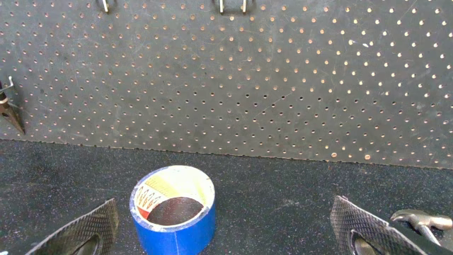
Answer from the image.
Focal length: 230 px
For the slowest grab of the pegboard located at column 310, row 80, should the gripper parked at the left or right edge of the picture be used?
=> left
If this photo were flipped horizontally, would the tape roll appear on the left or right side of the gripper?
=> right
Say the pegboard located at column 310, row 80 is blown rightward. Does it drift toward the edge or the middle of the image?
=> the edge
